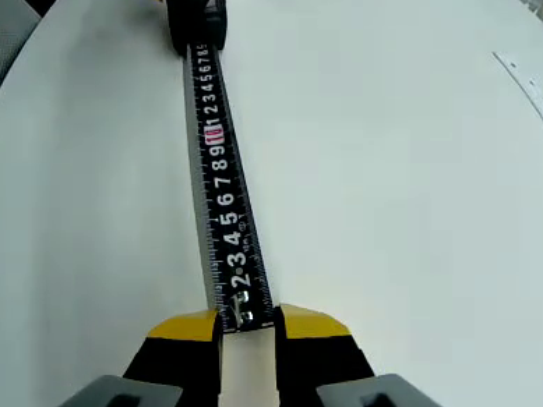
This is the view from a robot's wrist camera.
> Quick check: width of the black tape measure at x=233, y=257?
25mm
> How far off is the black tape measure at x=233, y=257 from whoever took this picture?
128mm
